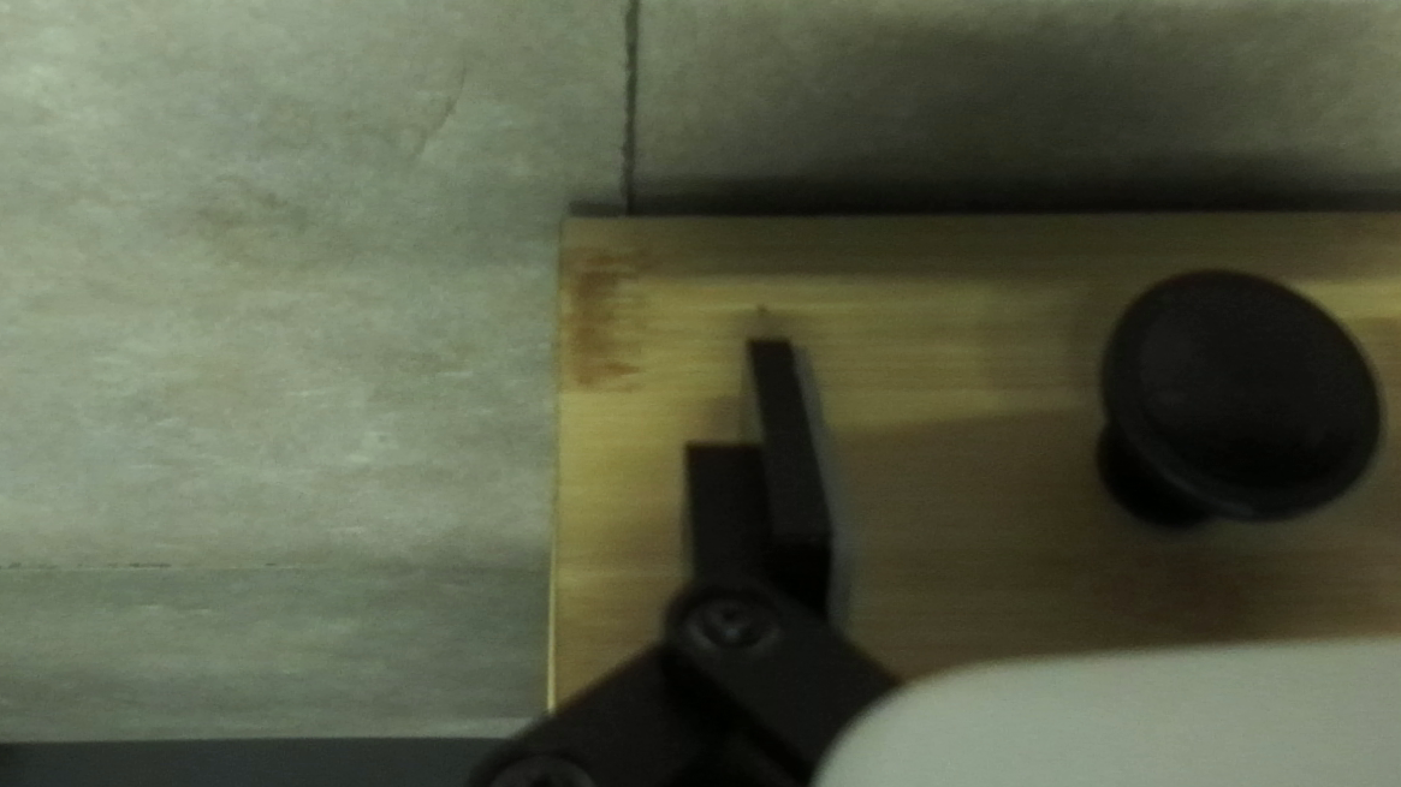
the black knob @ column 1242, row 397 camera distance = 15 cm
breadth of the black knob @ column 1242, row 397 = 3 cm
